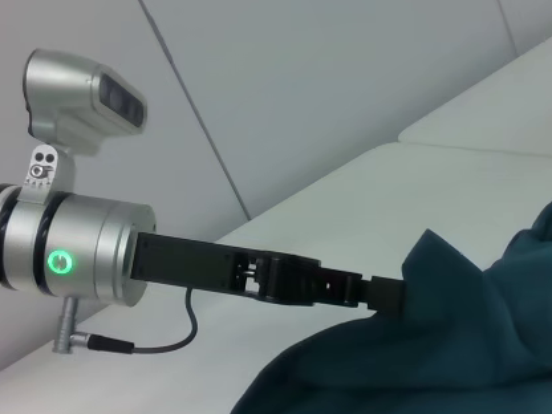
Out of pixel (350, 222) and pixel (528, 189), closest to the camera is pixel (528, 189).
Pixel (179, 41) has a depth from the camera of 81 centimeters.
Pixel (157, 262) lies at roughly 39 centimeters from the camera.
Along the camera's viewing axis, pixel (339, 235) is 69 centimeters out.
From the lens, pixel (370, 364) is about 45 centimeters away.
